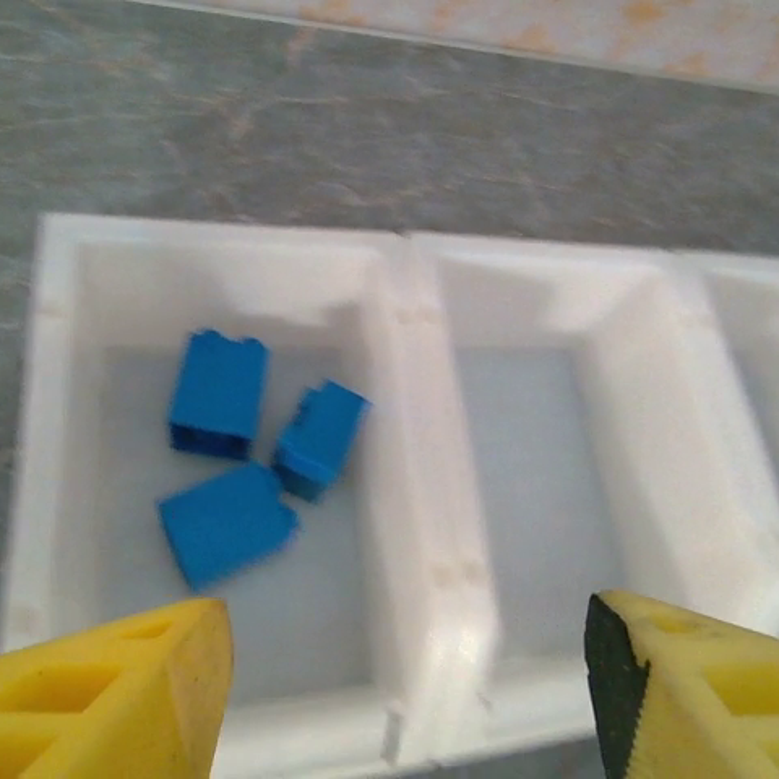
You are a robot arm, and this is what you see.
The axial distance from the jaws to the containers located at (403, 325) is 13.9 cm.
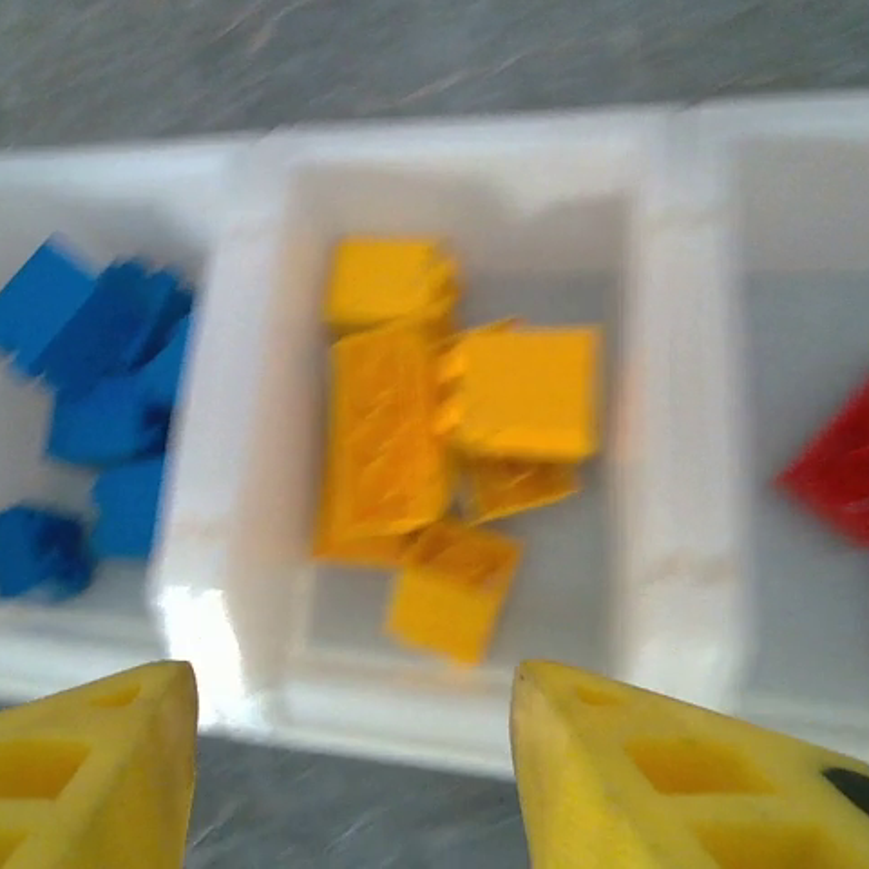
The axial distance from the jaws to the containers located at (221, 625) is 7.6 cm.
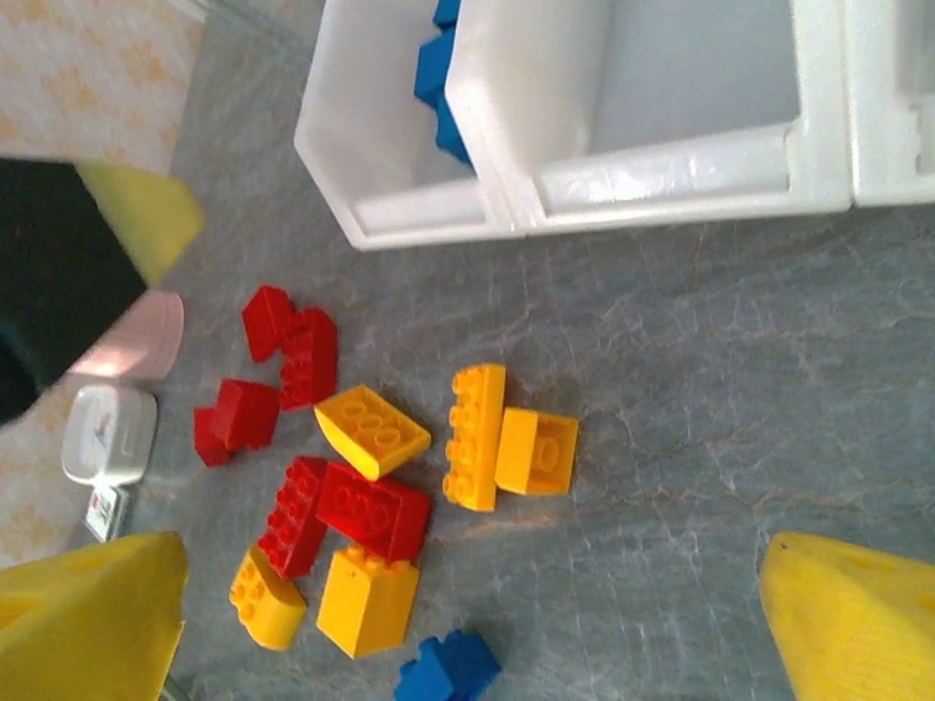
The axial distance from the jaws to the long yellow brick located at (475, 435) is 14.3 cm.
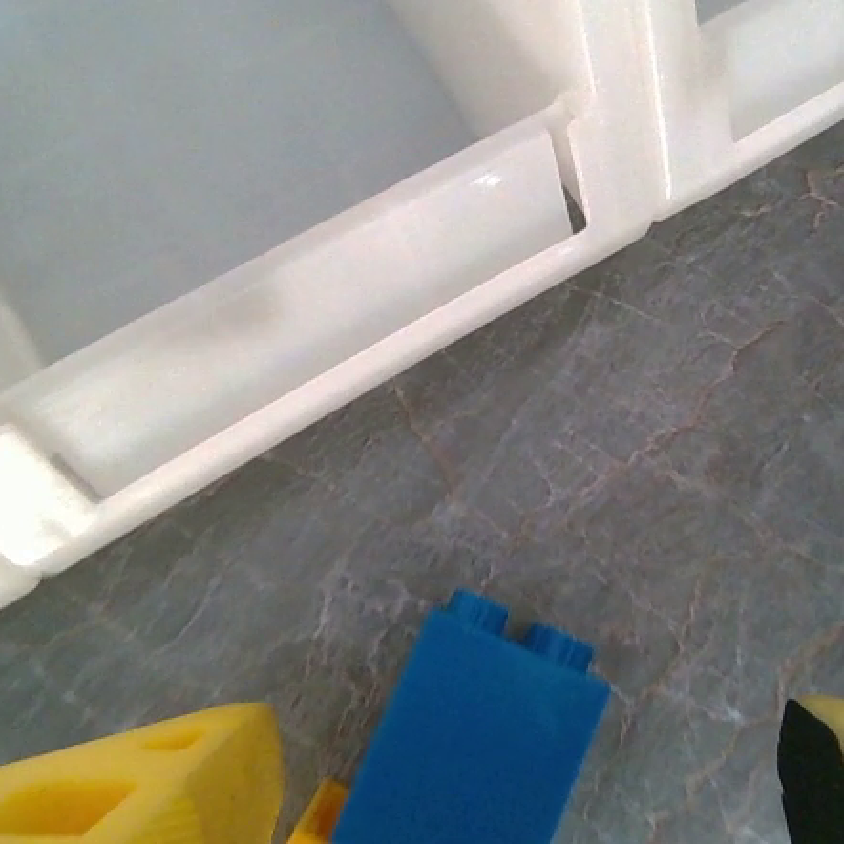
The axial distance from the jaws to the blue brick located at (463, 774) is 1.3 cm.
